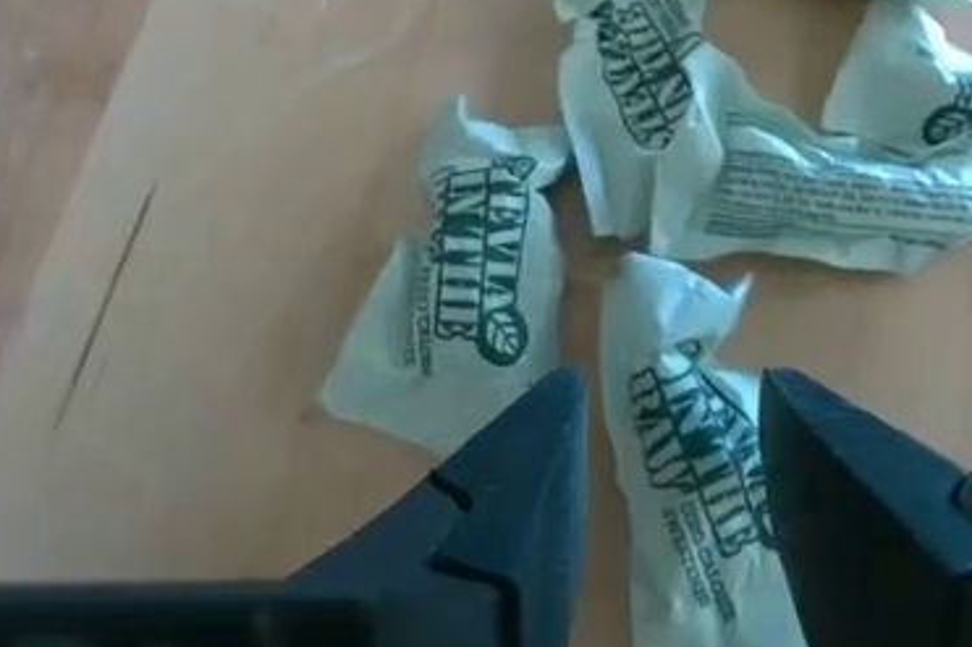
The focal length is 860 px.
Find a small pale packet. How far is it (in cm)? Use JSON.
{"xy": [449, 347], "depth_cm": 11.7}
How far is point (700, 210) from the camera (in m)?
0.124
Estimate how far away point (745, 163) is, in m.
0.124
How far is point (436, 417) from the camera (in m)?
0.119
